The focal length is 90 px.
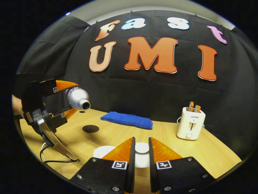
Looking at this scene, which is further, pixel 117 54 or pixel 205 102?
pixel 117 54

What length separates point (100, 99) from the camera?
0.750 metres

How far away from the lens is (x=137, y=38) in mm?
536

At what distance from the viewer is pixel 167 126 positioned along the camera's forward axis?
1.772 ft

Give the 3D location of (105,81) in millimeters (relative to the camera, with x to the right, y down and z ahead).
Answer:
(-196, -145, 700)

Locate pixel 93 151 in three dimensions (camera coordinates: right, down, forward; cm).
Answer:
(-14.9, 23.1, 25.8)

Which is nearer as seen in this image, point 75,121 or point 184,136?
point 184,136

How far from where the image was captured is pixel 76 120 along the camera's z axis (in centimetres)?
51.2

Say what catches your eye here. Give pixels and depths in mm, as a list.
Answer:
- teacup lid (142,147): 110 mm

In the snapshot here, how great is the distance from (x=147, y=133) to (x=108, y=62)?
646 millimetres

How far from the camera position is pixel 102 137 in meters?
0.373

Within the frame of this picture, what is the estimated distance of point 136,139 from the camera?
1.262 ft

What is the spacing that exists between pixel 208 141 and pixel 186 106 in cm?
32.2

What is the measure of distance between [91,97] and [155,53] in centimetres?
69.4

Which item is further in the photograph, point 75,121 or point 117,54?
point 117,54

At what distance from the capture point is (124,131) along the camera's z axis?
0.468 meters

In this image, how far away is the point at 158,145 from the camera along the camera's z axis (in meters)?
0.106

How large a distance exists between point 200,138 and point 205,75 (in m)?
0.443
